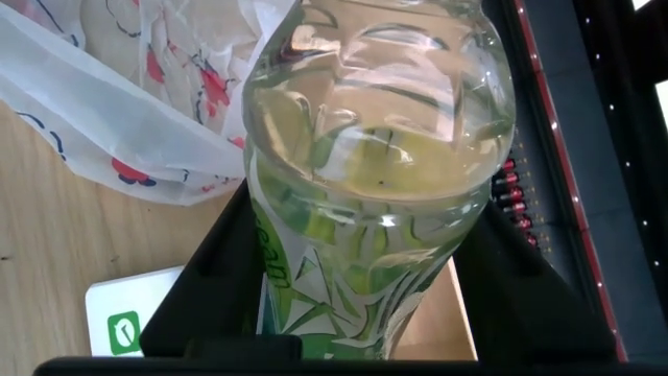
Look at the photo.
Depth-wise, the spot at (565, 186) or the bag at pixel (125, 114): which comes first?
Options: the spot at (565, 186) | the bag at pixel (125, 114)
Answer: the bag at pixel (125, 114)
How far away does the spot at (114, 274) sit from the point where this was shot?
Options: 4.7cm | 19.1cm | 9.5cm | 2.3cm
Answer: 19.1cm
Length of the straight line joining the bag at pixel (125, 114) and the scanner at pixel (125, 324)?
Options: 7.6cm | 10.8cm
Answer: 10.8cm
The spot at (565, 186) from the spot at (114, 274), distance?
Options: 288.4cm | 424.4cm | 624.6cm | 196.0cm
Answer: 196.0cm
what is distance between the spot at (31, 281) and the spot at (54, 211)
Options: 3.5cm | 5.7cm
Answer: 3.5cm
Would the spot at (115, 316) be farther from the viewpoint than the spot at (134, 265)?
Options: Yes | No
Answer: No
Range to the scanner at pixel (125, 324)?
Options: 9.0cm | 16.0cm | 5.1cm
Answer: 16.0cm
